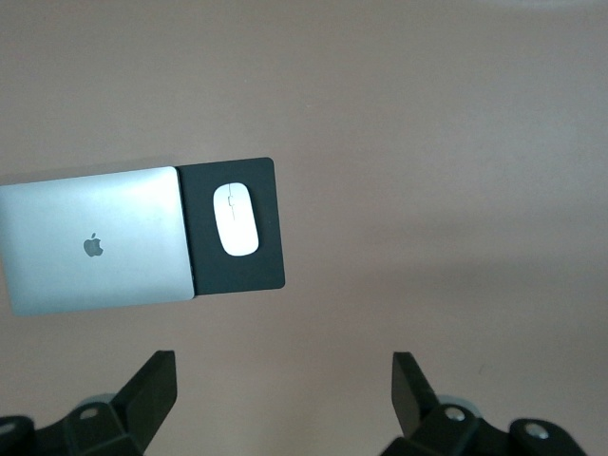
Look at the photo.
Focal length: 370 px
Prompt: How far ahead of the fingertips, along the approach axis, is the white mouse? Answer in a sentence.
Response: The along-axis distance from the fingertips to the white mouse works out to 40.9 centimeters.

Prompt: In the wrist view, how should the gripper be shifted to sit in line with the white mouse? Answer in a sentence.
Response: Lining up the fingers on the white mouse means moving them 10.3 centimeters to the left and 4.5 centimeters up.

